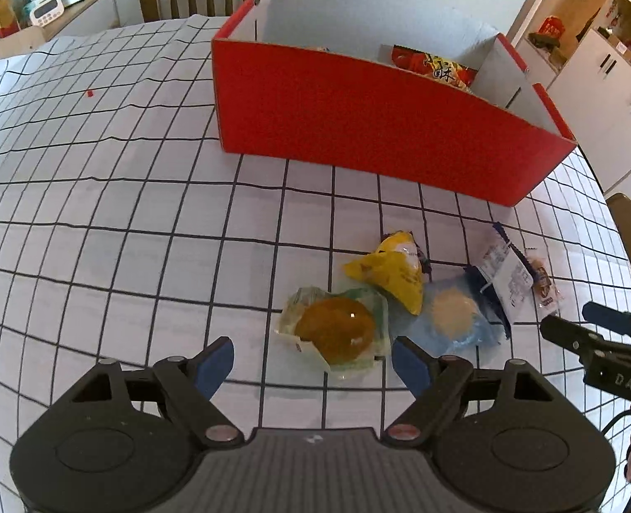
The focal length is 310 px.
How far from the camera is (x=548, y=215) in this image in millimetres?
279

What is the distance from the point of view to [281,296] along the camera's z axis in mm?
200

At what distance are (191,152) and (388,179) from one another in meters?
0.17

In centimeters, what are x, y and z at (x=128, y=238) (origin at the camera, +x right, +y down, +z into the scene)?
(-13.8, -1.4, 19.9)

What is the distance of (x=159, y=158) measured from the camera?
0.23 m

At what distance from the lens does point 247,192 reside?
0.23 m

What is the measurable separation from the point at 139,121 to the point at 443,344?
32.5cm

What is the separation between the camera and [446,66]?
25.4cm

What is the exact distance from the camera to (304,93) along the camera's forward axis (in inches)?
7.02

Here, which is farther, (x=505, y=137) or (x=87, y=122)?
(x=87, y=122)

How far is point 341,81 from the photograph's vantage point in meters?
0.17

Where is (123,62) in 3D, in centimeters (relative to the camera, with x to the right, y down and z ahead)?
(-24.9, -25.7, 28.8)

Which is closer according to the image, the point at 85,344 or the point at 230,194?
the point at 85,344

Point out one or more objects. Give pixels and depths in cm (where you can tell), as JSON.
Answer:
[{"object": "blue-wrapped round biscuit", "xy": [455, 312], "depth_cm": 19.3}, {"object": "red snack bag", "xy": [434, 68], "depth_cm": 26.8}, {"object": "yellow packet", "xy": [393, 271], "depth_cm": 16.8}, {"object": "clear-wrapped orange cake", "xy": [335, 329]}, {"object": "red box", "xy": [370, 119], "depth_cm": 19.5}]

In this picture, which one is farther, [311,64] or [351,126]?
[351,126]

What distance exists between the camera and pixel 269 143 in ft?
0.75

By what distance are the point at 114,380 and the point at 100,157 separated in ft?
0.80

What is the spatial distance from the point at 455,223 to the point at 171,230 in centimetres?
22.8
